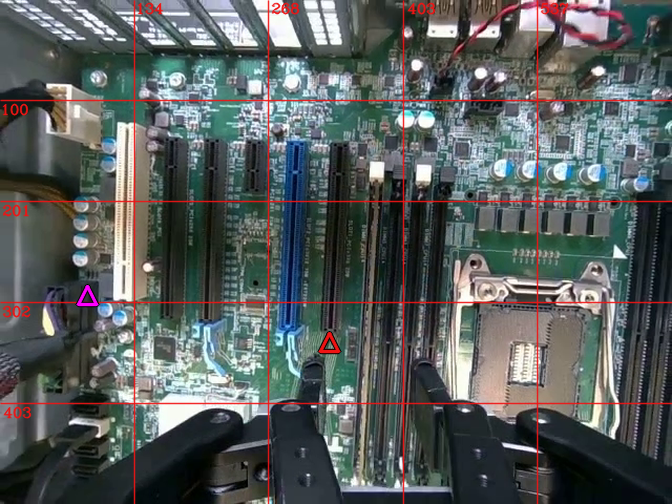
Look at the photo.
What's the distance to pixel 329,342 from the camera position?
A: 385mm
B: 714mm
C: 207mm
C
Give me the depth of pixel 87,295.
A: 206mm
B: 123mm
A
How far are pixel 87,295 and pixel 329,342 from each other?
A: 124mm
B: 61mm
A
